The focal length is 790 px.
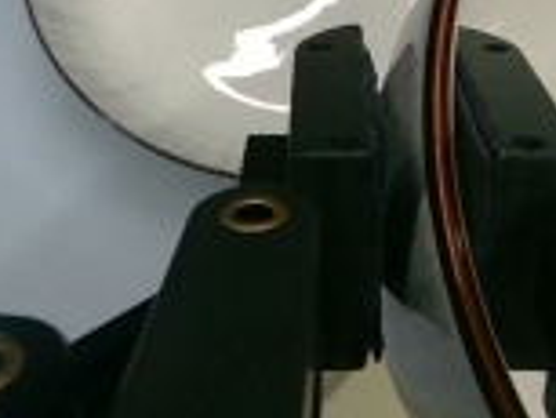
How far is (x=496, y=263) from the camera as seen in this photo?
77mm

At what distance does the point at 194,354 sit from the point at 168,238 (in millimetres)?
214

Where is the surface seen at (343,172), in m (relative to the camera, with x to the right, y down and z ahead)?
(0.007, -0.004, 0.078)

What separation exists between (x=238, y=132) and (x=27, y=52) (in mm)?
87

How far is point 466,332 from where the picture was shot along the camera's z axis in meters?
0.076

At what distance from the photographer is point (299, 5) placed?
294 mm

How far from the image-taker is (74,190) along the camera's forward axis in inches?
10.85

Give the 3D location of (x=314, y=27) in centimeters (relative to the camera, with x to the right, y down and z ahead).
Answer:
(1.4, -6.8, 29.1)

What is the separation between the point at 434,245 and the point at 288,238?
0.018m

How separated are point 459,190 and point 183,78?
0.212 m

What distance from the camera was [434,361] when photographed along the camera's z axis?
85 millimetres

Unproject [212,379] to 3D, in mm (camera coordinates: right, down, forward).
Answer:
(-4, 12, 56)

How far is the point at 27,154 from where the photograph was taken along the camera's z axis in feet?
0.918

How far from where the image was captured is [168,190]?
0.276 metres

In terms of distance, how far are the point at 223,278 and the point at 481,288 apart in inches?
1.10

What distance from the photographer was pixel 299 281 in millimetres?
65

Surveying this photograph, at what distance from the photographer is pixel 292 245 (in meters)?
0.068
